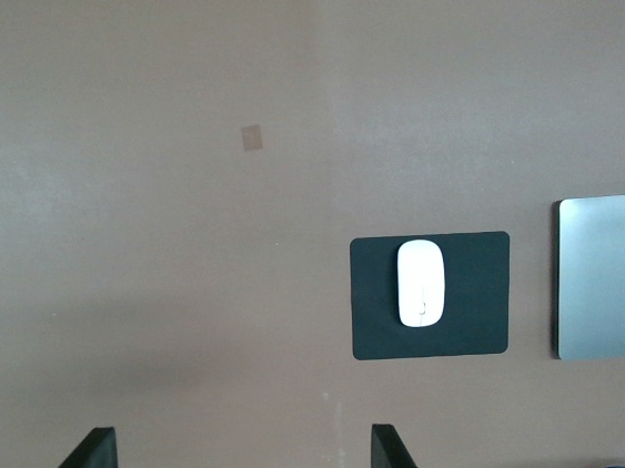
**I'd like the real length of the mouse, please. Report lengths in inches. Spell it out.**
four inches

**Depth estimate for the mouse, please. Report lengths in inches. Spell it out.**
twenty-one inches

